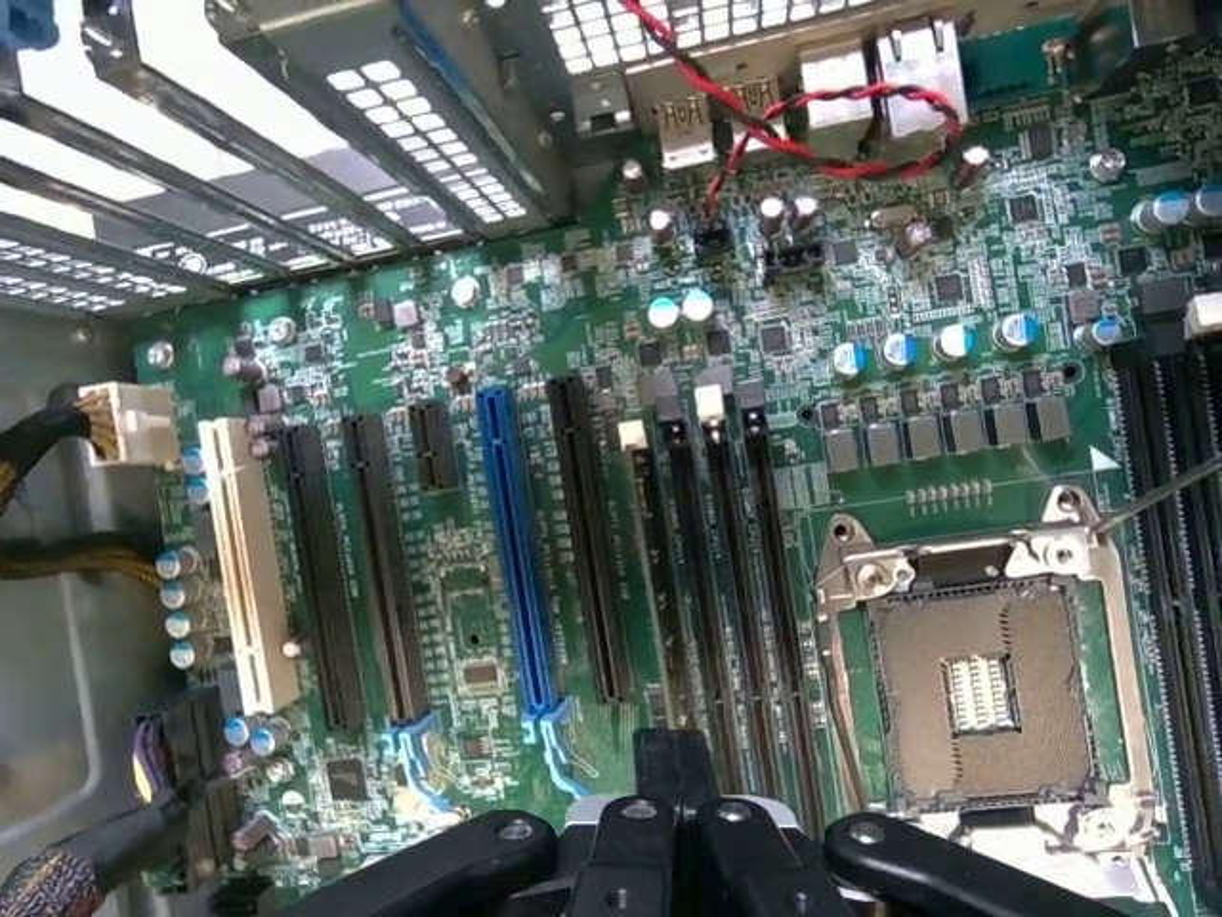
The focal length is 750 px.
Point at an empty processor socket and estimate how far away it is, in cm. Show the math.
Pixel: (978, 690)
Endpoints: (967, 589), (996, 803)
Apparent span = sqrt((996 - 967)**2 + (803 - 589)**2) = 216 px
Real span ~ 5.7 cm
Distance from the camera = focal length * real span / apparent span = 750 * 5.7 / 216 = 19.8 cm
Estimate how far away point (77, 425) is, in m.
0.190
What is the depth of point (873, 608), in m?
0.199
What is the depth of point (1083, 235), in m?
0.191
